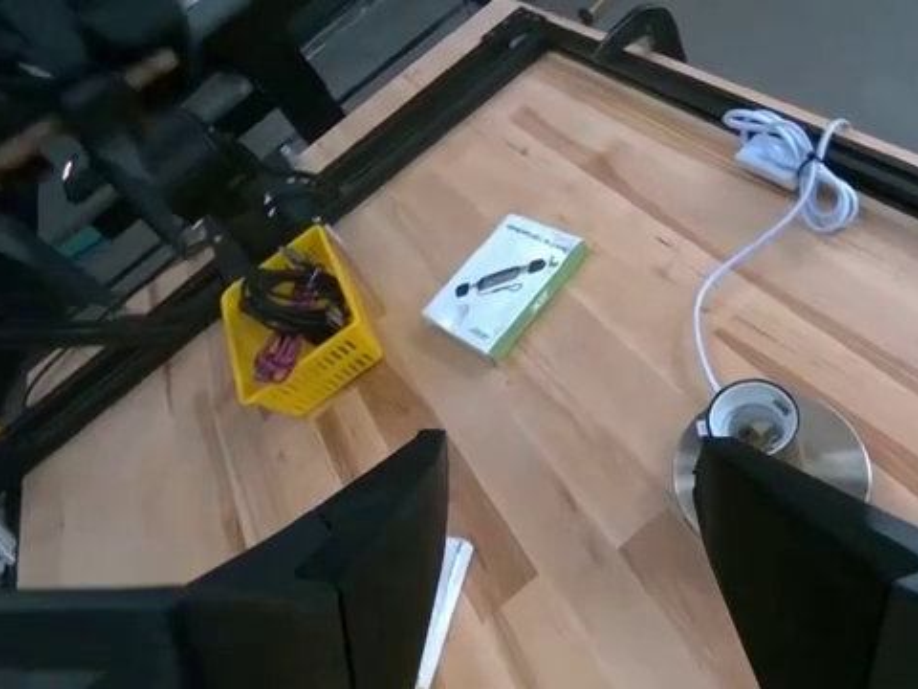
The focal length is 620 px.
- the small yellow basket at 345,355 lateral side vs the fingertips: left
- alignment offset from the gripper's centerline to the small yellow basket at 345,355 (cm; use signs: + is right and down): -15.2, 12.3
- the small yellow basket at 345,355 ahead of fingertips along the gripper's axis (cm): 36.5
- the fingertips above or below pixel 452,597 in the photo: above
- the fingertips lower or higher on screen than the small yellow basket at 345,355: lower
